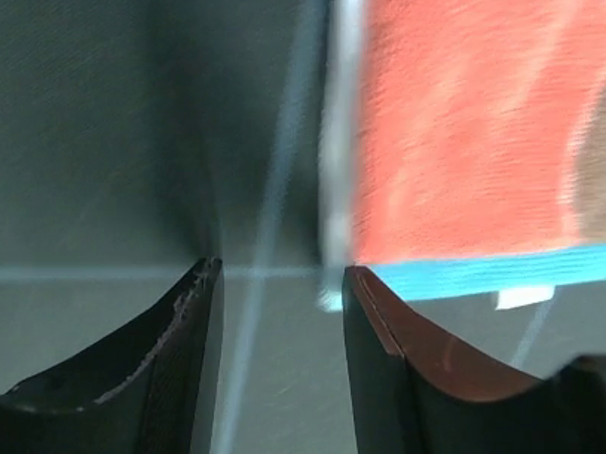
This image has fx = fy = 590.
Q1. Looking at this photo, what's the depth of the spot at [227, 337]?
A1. 17.0cm.

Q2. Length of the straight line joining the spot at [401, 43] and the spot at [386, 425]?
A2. 8.2cm.

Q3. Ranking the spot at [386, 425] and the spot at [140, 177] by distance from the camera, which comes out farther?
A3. The spot at [140, 177].

